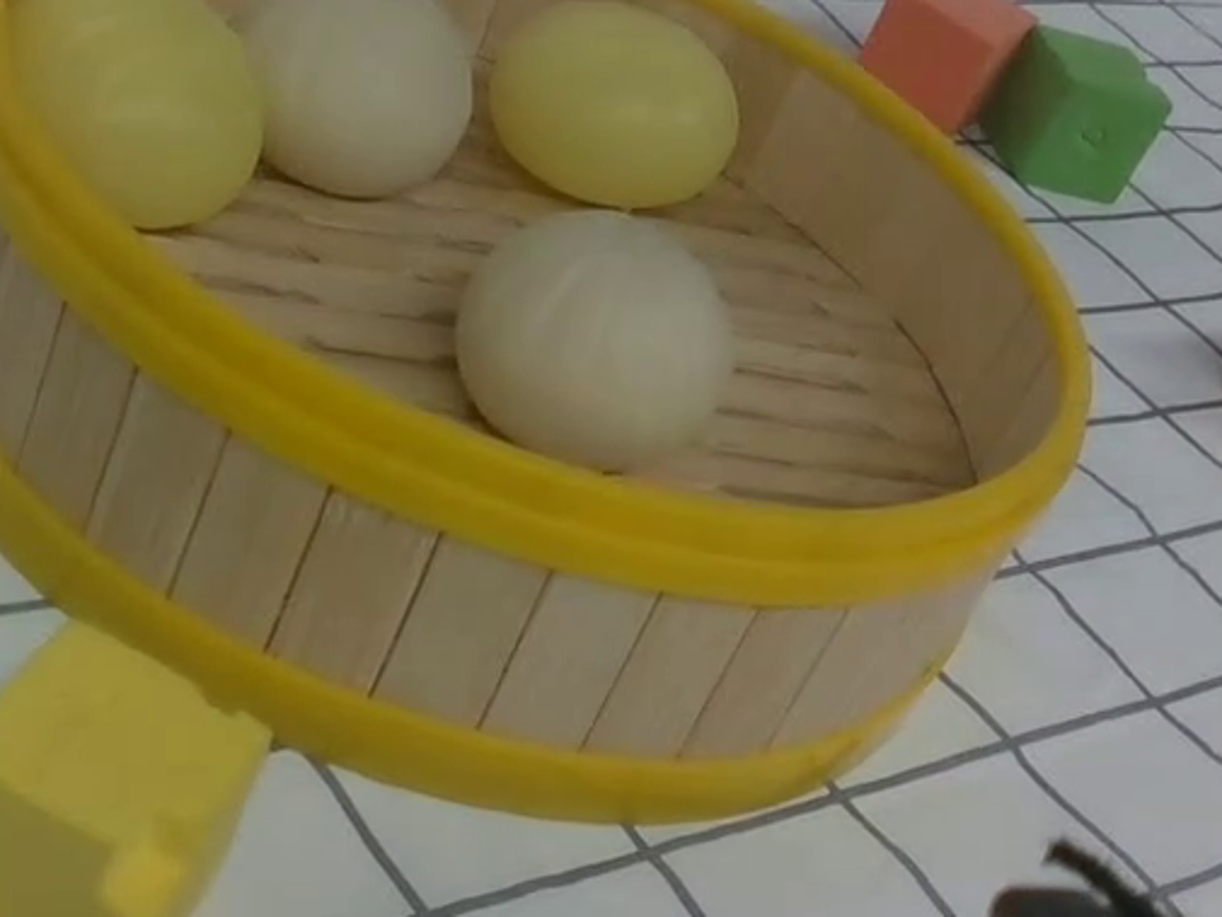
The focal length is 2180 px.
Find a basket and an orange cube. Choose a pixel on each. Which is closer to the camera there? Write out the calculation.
Basket: at (555, 639), depth ≈ 33.4 cm
Orange cube: at (952, 30), depth ≈ 61.7 cm
Compare the depths: 33.4 < 61.7
Answer: basket
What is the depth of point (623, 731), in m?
0.349
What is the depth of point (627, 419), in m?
0.387
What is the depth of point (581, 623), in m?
0.331
